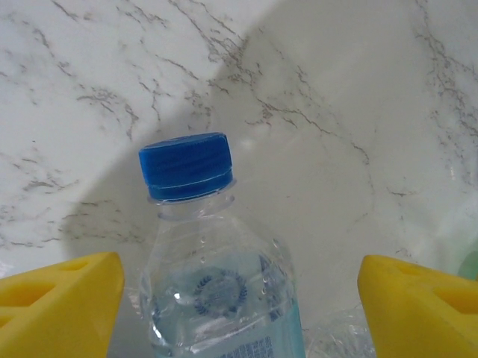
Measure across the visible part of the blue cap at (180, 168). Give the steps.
Real size ≈ 3.2 cm
Endpoints: (144, 177), (231, 157)
Apparent size = √((231 - 144)² + (177 - 157)²) = 89 px
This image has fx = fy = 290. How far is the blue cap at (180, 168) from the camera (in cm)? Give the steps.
Distance from the camera = focal length × real size / apparent size = 290 × 3.2 / 89 = 10.4 cm
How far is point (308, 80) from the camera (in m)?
0.149
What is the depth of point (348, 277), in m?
0.182
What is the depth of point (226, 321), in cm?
10.1
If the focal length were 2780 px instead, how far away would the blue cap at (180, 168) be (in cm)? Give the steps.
Distance from the camera = focal length × real size / apparent size = 2780 × 3.2 / 89 = 100.0 cm
